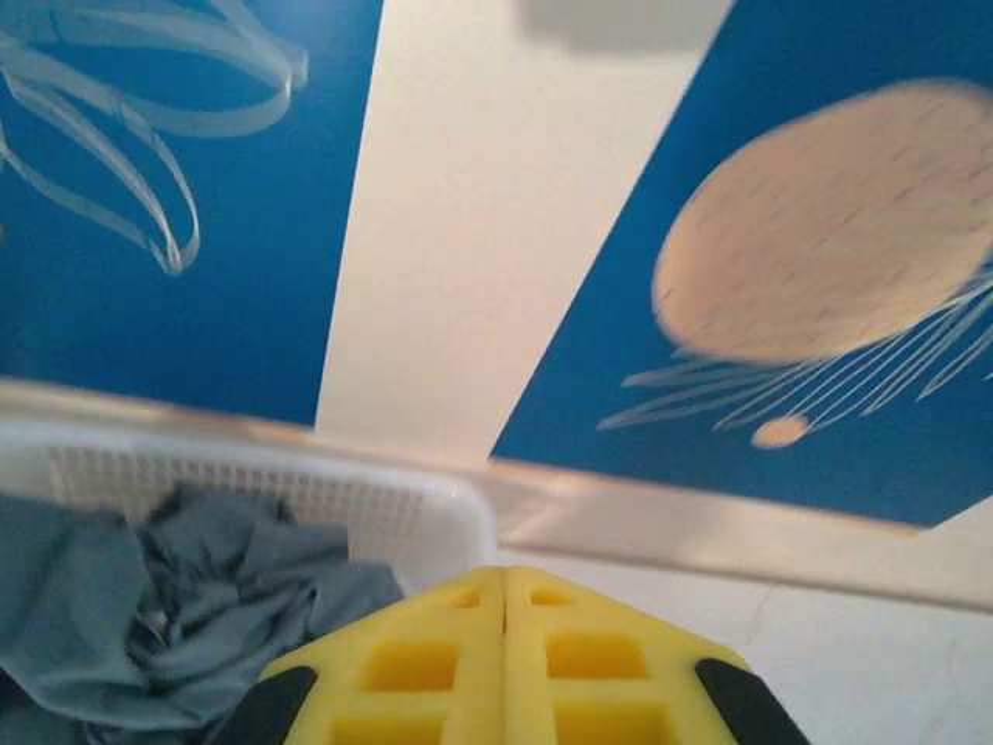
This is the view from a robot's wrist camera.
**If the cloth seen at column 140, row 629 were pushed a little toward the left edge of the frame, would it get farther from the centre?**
yes

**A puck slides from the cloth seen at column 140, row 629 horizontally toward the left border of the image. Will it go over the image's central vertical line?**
no

